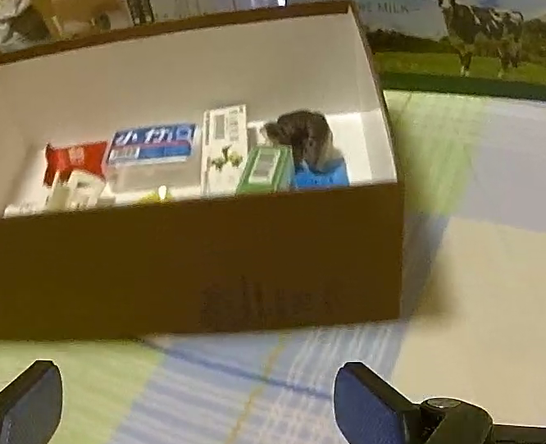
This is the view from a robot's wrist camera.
Which sits in front relative to the camera, point (360, 263) or point (188, 154)? Return JSON.
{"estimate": "point (360, 263)"}
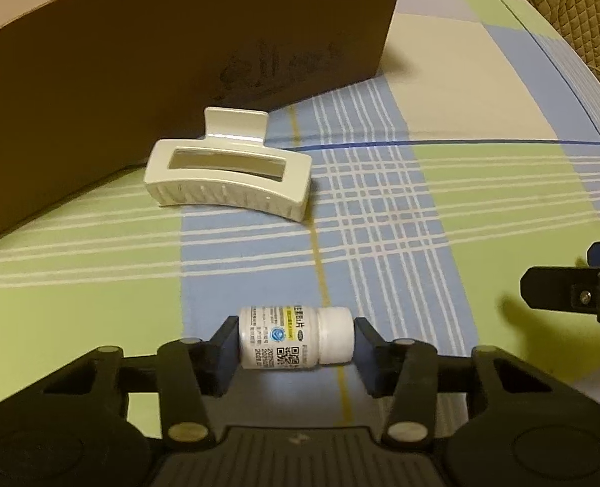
Which sits in front relative to the camera, point (446, 283) or point (570, 8)? Return JSON.
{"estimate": "point (446, 283)"}
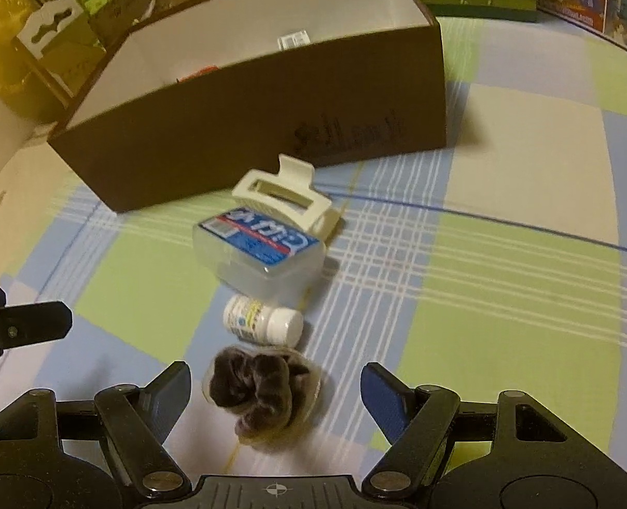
Which sits in front relative to the camera, point (385, 117) or point (598, 409)? Return JSON.
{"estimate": "point (598, 409)"}
